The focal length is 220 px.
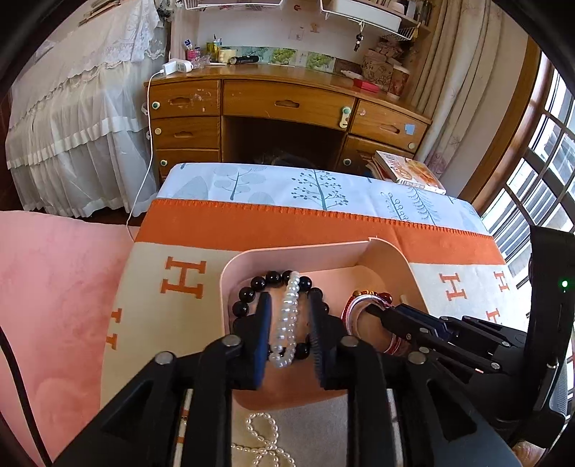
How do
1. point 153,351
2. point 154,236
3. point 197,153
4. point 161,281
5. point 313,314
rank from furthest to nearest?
1. point 197,153
2. point 154,236
3. point 161,281
4. point 153,351
5. point 313,314

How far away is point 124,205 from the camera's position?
35.27 inches

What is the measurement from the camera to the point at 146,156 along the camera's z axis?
2.838 feet

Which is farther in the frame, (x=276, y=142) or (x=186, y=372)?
(x=276, y=142)

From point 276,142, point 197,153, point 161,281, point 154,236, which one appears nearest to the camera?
point 161,281

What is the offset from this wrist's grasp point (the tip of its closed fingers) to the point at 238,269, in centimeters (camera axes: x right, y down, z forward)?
(-4.1, -1.3, 5.7)

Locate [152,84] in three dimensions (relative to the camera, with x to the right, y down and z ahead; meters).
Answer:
(-0.520, -0.617, 0.570)

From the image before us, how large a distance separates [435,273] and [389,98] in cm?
84.8

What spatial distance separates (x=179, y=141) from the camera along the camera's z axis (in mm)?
804

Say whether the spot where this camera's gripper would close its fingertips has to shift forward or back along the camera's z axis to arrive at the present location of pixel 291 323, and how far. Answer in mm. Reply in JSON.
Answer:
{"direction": "forward", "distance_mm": 48}

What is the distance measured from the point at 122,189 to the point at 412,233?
1159mm

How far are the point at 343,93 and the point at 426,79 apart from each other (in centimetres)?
47.2

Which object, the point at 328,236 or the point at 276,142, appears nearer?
the point at 328,236

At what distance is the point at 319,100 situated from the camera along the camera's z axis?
0.674 m

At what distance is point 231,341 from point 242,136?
1128 millimetres

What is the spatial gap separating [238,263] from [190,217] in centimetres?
11.8

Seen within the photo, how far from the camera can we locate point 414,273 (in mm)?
250

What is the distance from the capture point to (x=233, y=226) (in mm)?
258

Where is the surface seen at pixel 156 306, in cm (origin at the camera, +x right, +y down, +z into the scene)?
(-12.8, 6.2, 18.4)

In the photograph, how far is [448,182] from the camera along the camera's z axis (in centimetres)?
76.7

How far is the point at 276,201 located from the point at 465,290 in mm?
312

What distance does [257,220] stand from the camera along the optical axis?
269mm

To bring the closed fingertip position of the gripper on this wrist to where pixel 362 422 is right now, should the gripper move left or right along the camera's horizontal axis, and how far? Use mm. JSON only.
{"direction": "right", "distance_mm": 20}

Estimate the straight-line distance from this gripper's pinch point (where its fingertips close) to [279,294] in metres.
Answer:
0.080

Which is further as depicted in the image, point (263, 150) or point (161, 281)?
point (263, 150)

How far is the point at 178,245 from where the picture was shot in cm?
23.1

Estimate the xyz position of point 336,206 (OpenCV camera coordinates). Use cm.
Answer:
(7.1, -5.4, 30.8)
